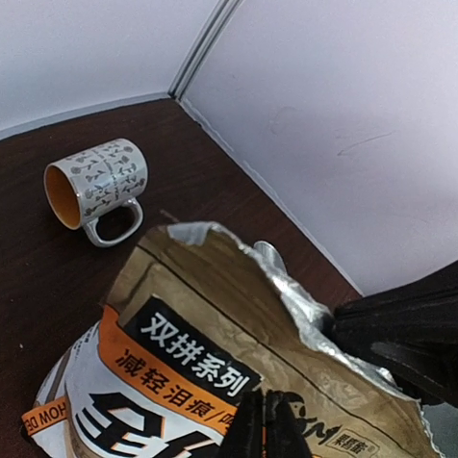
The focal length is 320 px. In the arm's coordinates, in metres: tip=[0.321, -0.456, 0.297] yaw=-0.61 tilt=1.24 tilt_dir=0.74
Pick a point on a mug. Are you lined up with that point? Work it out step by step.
Mug: at (100, 179)
Where the gripper would land if it went straight down: (199, 424)
Error right in the image: about -0.109 m
Error up in the image: about 0.259 m
Image right, in the arm's axes = (cos(yaw), sin(yaw)) = (cos(-0.61), sin(-0.61)) = (0.820, -0.573)
Image up, in the arm's axes = (-sin(yaw), cos(yaw)) = (0.573, 0.820)
Move = error right * image right + error up * image up = -0.109 * (0.820, -0.573) + 0.259 * (0.573, 0.820) = (0.059, 0.275) m
New position = tip + move = (0.321, -0.456) + (0.059, 0.275) = (0.380, -0.181) m
Distance to move = sqrt(0.059^2 + 0.275^2) = 0.281 m
Lined up (within 0.02 m)? 0.281 >= 0.02, so no
